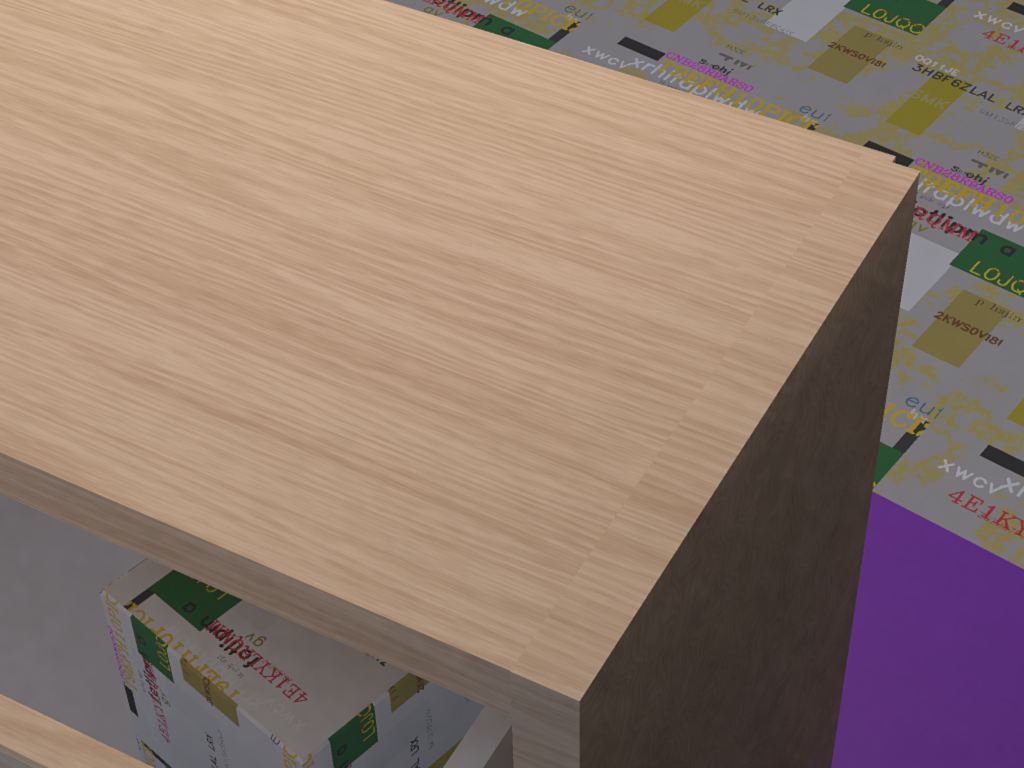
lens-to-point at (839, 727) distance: 0.835 meters
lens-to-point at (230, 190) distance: 0.545 meters
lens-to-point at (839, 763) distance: 0.823 meters
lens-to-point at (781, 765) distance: 0.648 meters
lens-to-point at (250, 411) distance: 0.487 meters
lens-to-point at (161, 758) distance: 0.574 meters
